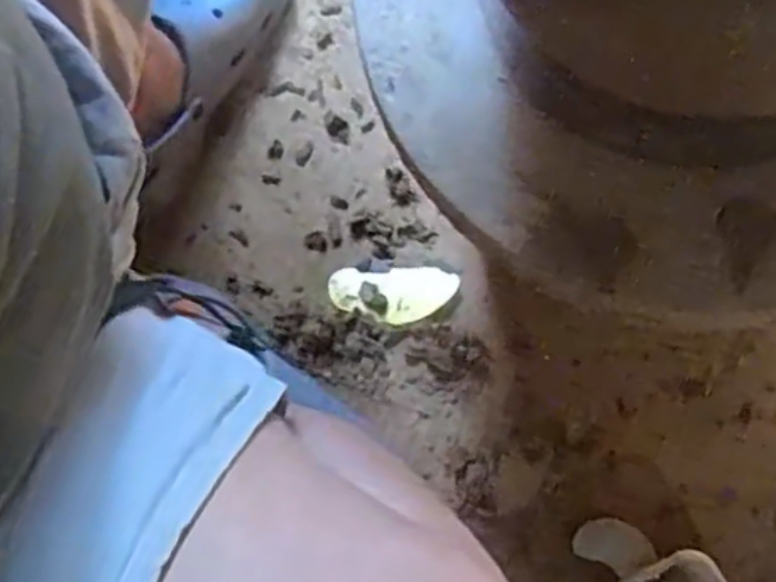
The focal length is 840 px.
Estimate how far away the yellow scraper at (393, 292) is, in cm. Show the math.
Edges: (327, 290), (460, 287)
True size ≈ 11.6 cm
Size in pixels = sqrt((460 - 327)^2 + (290 - 287)^2) = 133 px
Distance from the camera = focal length * true size / size in pixels = 840 * 11.6 / 133 = 73.3 cm
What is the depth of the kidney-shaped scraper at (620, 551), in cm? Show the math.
Edges: (581, 525), (653, 563)
True size ≈ 6.7 cm
Size in pixels = sqrt((653 - 581)^2 + (563 - 525)^2) = 81 px
Distance from the camera = focal length * true size / size in pixels = 840 * 6.7 / 81 = 69.5 cm
